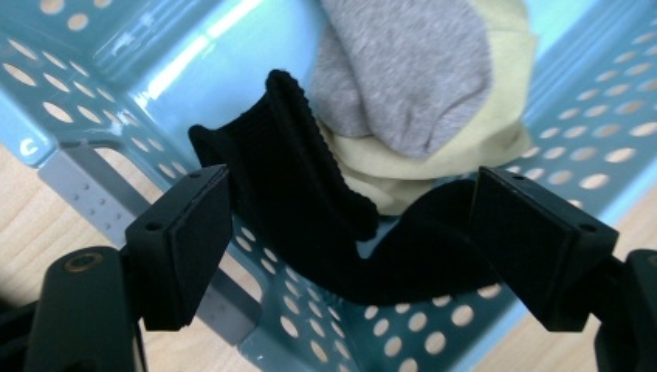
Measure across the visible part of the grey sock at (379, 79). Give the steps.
Physical span ≈ 8.8 cm
Opposite edges: (313, 79), (490, 79)
Apparent span = 490 - 313 = 177 px
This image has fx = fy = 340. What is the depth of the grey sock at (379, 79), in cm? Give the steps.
Depth = focal length · physical span / apparent span = 340 · 8.8 / 177 = 16.9 cm
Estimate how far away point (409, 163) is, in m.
0.177
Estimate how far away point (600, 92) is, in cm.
17.8
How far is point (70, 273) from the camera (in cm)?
6.2
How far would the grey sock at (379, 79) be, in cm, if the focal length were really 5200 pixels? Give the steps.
Depth = focal length · physical span / apparent span = 5200 · 8.8 / 177 = 258.5 cm
